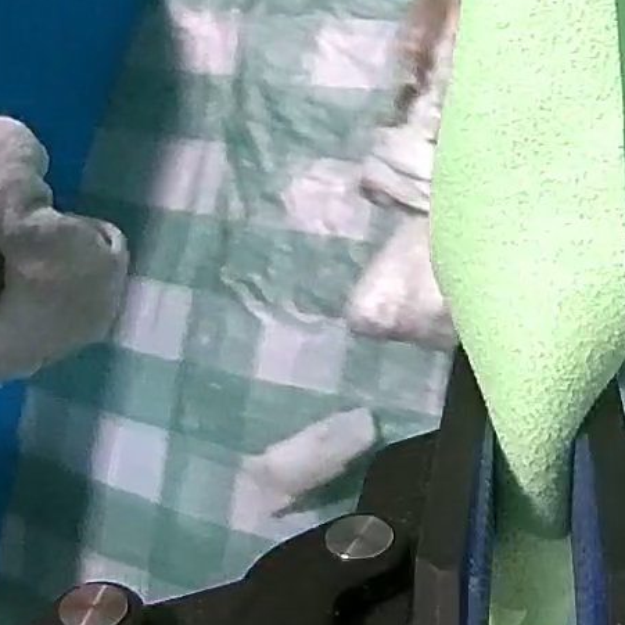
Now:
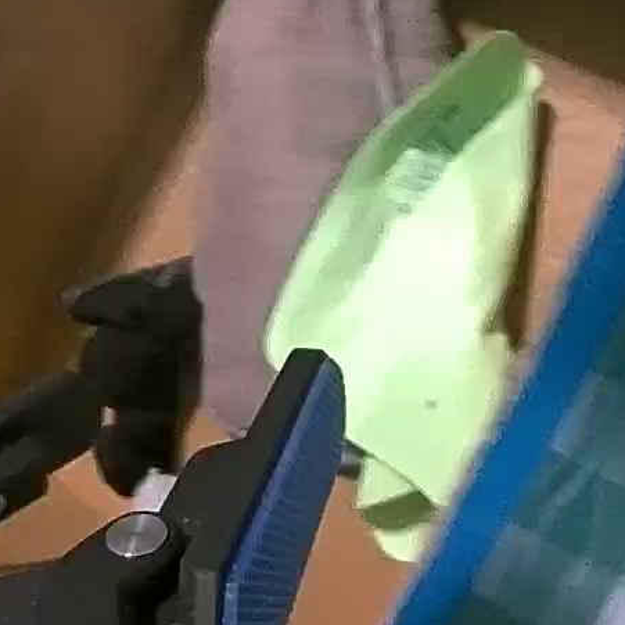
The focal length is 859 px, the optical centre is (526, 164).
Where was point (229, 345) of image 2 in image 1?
out of view
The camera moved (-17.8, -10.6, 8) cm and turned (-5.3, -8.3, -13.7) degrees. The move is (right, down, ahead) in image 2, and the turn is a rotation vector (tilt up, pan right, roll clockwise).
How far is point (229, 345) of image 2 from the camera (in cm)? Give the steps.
Same point in image 1: out of view, so can't triangulate
Depth by eye ≈ 29.1 cm
